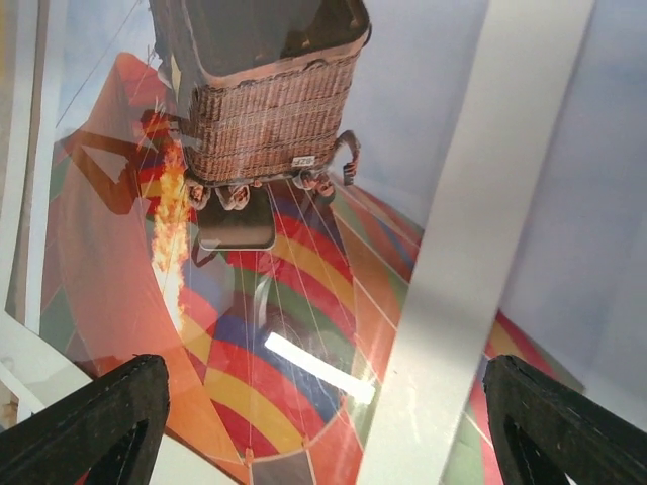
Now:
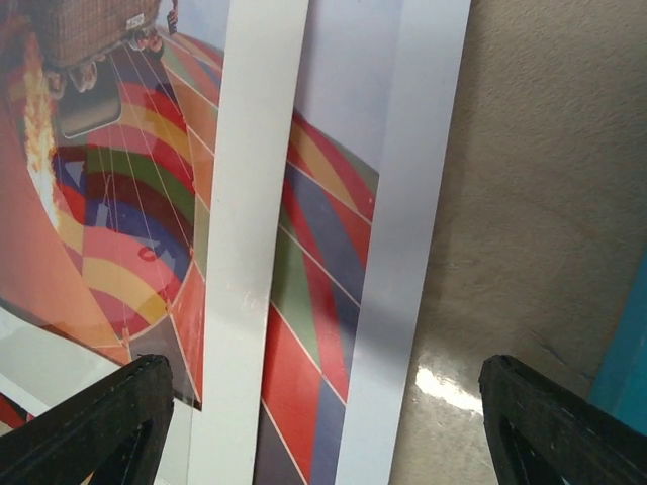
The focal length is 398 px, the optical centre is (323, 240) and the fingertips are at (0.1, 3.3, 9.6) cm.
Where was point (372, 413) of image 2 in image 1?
out of view
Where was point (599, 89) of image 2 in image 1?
out of view
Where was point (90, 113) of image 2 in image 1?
[236, 233]
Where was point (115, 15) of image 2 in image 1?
[280, 149]
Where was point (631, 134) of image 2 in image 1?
out of view
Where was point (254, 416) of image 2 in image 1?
out of view
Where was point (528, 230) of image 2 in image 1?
out of view
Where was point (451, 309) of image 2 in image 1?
out of view
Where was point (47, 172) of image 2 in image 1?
[174, 274]
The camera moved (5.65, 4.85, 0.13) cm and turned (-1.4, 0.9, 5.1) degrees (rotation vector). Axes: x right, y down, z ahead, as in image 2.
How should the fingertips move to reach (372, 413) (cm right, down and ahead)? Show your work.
In image 1: out of view, so can't triangulate
Estimated depth ~ 11.5 cm
Right of the camera = (x - centre x) * depth / focal length = (372 - 323) * 11.5 / 398 = 1.4 cm
Down from the camera = (y - centre y) * depth / focal length = (413 - 240) * 11.5 / 398 = 5.0 cm
Offset = (right, down, depth) - fingertips = (1.4, 5.0, 11.5) - (0.1, 3.3, 9.6) = (1.3, 1.7, 1.9) cm
Between the fingers? no
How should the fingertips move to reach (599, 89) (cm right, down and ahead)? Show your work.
In image 1: out of view, so can't triangulate
Estimated depth ~ 8.7 cm
Right of the camera ~ 6.2 cm
Down from the camera ~ -3.4 cm
Offset = (right, down, depth) - fingertips = (6.2, -3.4, 8.7) - (0.1, 3.3, 9.6) = (6.1, -6.7, -0.9) cm
Between the fingers? no
